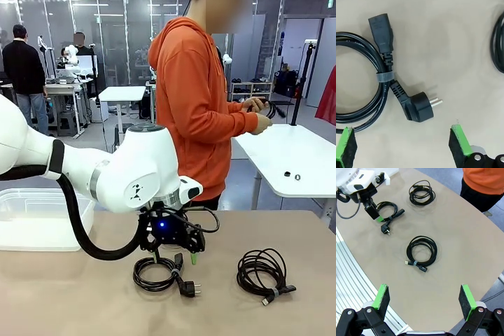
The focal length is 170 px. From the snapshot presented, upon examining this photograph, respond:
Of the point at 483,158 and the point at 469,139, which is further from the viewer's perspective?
the point at 469,139

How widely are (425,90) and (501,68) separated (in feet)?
0.423

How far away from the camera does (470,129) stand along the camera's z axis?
0.281 meters

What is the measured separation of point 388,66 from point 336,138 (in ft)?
0.447

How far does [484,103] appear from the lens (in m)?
0.275

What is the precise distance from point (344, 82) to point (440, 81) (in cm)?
13.4

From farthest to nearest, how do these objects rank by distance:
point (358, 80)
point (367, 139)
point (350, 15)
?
point (367, 139), point (358, 80), point (350, 15)

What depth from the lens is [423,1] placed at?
0.208 m

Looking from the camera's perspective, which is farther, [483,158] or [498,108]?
[498,108]

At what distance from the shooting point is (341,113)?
0.216 m

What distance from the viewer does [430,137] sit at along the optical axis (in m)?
0.263

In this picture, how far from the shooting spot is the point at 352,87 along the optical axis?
0.212m

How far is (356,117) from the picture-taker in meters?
0.206

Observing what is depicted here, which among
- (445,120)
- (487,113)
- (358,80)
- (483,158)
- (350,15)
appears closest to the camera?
(483,158)

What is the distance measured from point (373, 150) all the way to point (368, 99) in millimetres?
88

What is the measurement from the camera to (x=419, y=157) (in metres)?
0.269

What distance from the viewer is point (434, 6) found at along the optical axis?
0.213 m

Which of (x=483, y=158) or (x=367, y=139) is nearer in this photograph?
(x=483, y=158)

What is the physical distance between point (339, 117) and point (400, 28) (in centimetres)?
14.1

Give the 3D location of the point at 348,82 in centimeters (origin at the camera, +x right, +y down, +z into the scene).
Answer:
(-9.3, -0.2, 20.9)

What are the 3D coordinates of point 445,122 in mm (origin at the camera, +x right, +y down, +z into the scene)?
(41, 62, 263)

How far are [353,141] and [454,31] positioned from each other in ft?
0.622

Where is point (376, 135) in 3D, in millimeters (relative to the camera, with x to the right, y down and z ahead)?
(-64, 76, 238)
